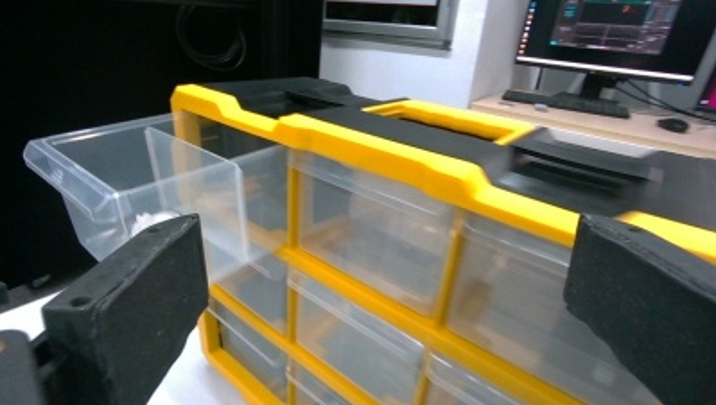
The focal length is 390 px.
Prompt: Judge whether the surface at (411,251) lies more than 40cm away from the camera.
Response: no

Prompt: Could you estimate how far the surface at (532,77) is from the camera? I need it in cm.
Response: around 187.0cm

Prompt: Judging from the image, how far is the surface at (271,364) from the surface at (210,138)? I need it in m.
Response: around 0.218m

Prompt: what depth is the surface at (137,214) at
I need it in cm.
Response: around 19.2cm

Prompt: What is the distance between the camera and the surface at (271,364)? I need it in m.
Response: around 0.371m

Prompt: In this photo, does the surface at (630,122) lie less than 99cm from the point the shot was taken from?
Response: no

